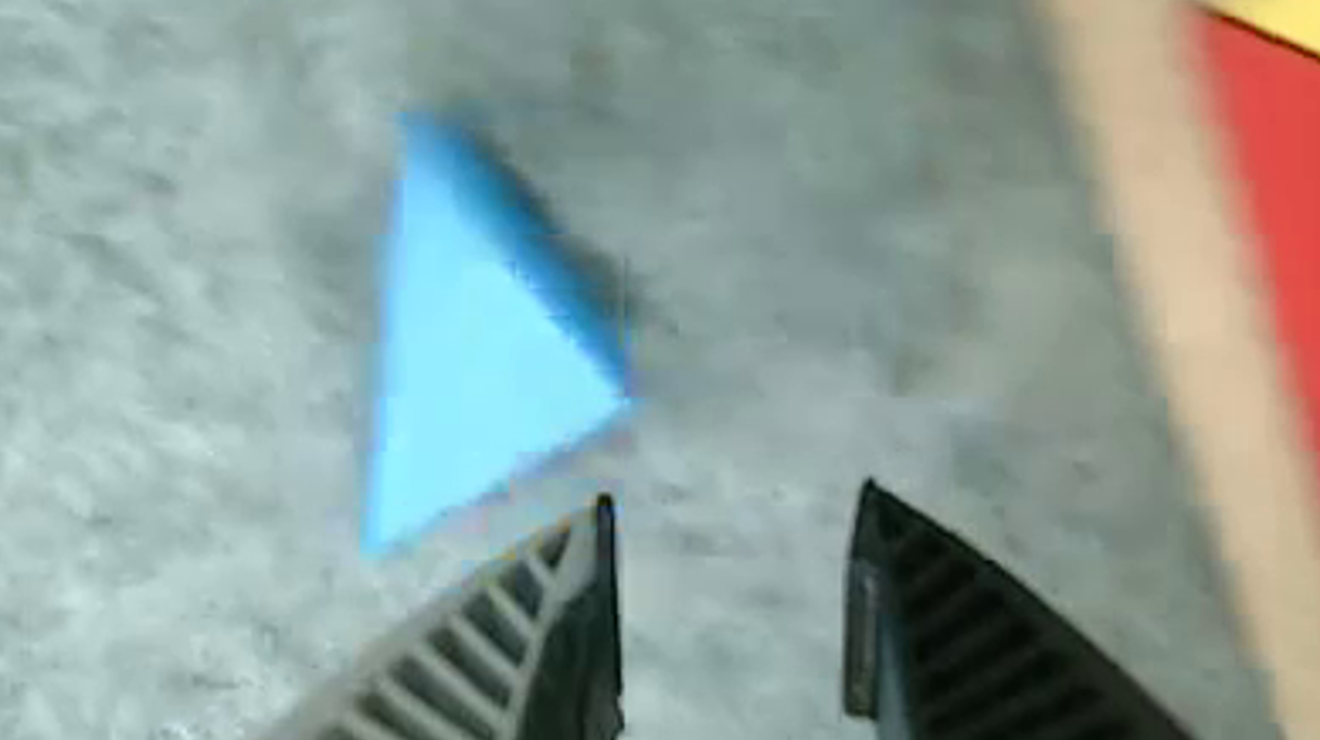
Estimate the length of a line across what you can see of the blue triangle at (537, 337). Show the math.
Actual size ≈ 2.5 cm
Endpoints: (378, 329), (628, 343)
Apparent size = √((628 − 378)² + (343 − 329)²) = 250 px
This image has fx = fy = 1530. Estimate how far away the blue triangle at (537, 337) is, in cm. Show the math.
Distance = focal length × actual size / apparent size = 1530 × 2.5 / 250 = 15.3 cm
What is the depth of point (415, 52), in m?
0.143
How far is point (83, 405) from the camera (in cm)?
15.8
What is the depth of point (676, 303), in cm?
15.6
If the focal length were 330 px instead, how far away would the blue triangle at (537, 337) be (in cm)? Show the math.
Distance = focal length × actual size / apparent size = 330 × 2.5 / 250 = 3.3 cm
